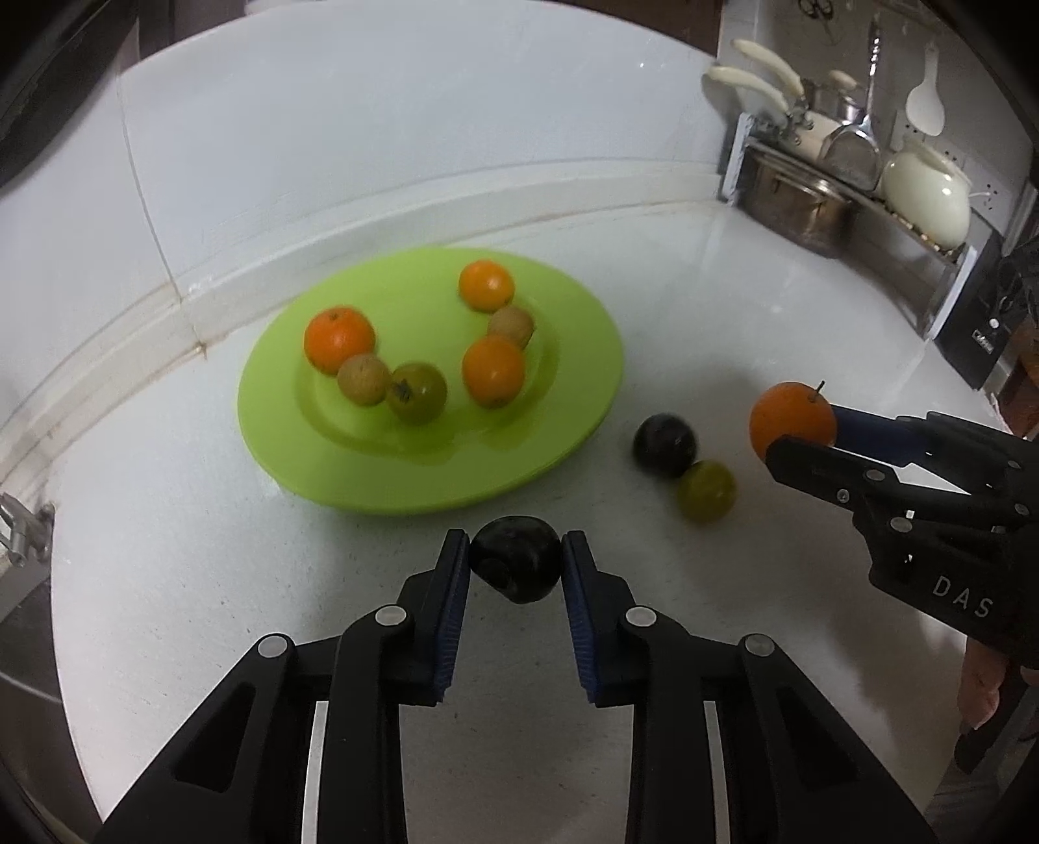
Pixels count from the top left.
Q1. If you walked around to the far side and faced the camera, would the orange at (791, 415) be on your left or right relative to the dark round fruit at (515, 569)?
A1. left

Q2. Ranked by vertical place in the image, with rank 1 nearest the top edge, which of the orange at (791, 415) or the dark round fruit at (515, 569) has the lower-numbered rank?
A2. the orange

Q3. With zero at the image's left edge, would a horizontal ruler reading at the orange at (791, 415) exceed one at the dark round fruit at (515, 569)?
A3. yes

